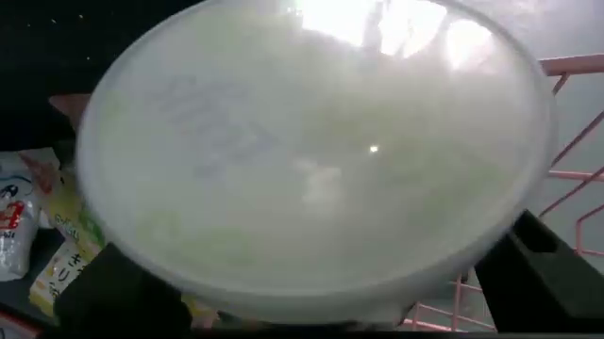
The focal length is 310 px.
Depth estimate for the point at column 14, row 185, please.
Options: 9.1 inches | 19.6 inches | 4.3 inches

19.6 inches

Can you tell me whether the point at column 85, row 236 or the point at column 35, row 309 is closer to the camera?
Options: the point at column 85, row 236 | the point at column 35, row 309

the point at column 85, row 236

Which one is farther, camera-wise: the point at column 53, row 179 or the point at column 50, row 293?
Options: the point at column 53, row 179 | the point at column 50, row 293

the point at column 50, row 293

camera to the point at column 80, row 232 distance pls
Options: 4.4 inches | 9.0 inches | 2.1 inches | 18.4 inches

9.0 inches

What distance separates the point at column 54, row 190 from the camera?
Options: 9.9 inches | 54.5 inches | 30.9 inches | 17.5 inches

9.9 inches

